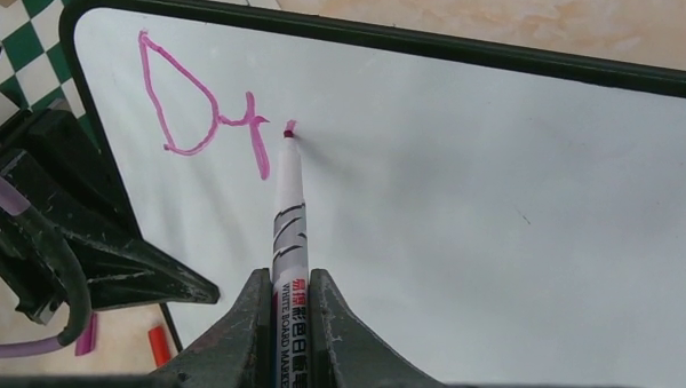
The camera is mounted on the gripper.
[request] Identify whichever of the spot at pixel (527, 147) and the spot at pixel (453, 381) lies farther from the camera.
[reply] spot at pixel (453, 381)
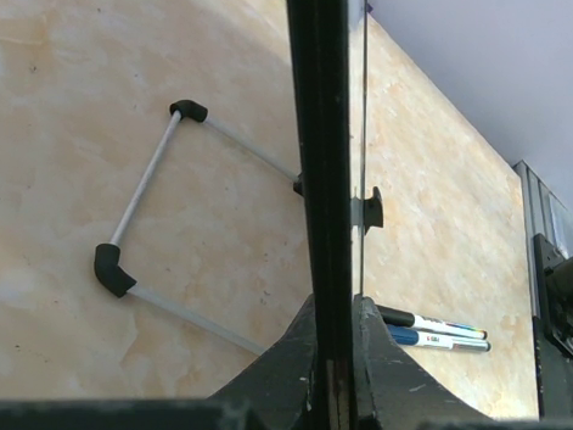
[request] Identify whichever of the spot at pixel (54, 264) and the spot at pixel (254, 232) lies farther from the camera.
[reply] spot at pixel (254, 232)
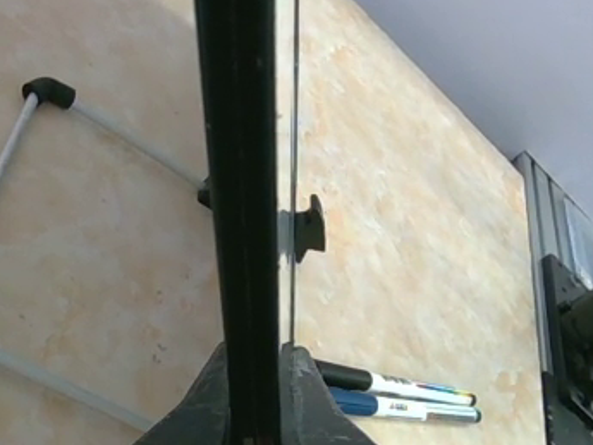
[request] Identify whichever of the spot at pixel (272, 440) and the spot at pixel (334, 339) lies farther from the camera.
[reply] spot at pixel (334, 339)
